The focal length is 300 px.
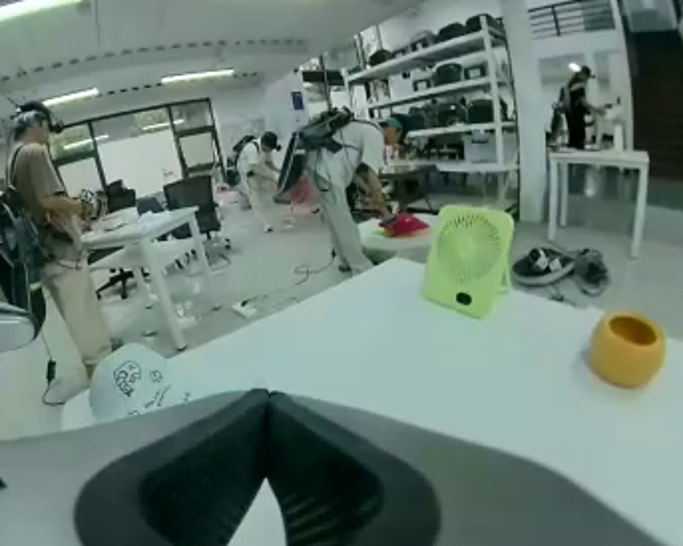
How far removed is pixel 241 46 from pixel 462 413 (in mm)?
5154

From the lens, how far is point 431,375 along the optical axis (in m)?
0.378

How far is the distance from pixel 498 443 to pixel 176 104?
564.5 cm

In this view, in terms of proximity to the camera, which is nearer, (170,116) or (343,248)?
(343,248)

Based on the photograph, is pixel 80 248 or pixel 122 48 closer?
pixel 80 248

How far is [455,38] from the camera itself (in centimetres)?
240.6

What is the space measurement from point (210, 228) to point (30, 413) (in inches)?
86.59

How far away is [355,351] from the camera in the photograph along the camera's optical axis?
436mm

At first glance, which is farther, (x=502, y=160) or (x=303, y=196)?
(x=303, y=196)

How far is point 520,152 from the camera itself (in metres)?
2.831

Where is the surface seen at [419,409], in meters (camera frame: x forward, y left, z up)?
(0.333, -0.091, -0.152)

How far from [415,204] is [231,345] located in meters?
3.194

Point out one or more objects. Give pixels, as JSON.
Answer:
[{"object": "pouch", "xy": [136, 381]}]

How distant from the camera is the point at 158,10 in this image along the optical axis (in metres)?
2.092

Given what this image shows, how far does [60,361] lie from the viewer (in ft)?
5.015

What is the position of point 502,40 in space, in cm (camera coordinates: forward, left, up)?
(243.2, -170.8, 219.8)

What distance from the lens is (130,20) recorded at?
6.753ft

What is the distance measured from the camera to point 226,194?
215.20 inches
